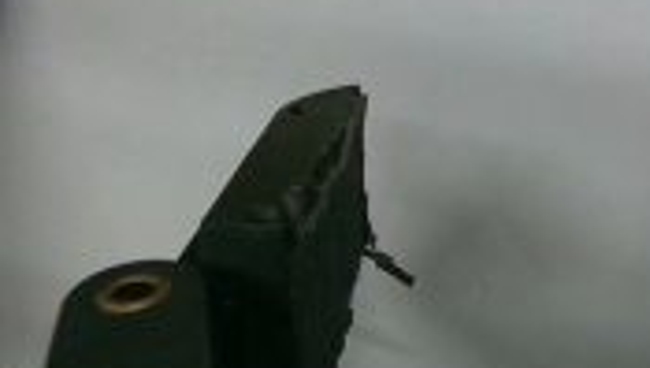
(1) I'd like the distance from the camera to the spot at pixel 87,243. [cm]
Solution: About 14 centimetres.
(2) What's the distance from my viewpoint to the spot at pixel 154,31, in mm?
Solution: It's 155 millimetres away.
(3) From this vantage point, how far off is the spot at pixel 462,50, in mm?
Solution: It's about 133 millimetres away.
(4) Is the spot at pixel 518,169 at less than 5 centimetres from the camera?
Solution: No
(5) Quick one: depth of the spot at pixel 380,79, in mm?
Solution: Roughly 136 millimetres.
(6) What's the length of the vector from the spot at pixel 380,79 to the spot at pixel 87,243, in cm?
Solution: Close to 5 centimetres.
